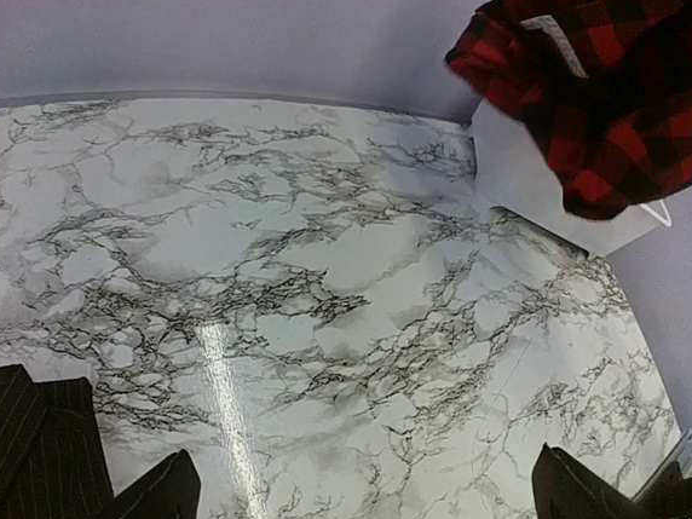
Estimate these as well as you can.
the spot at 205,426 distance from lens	0.309 m
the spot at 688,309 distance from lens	0.569 m
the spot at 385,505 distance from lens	0.325 m
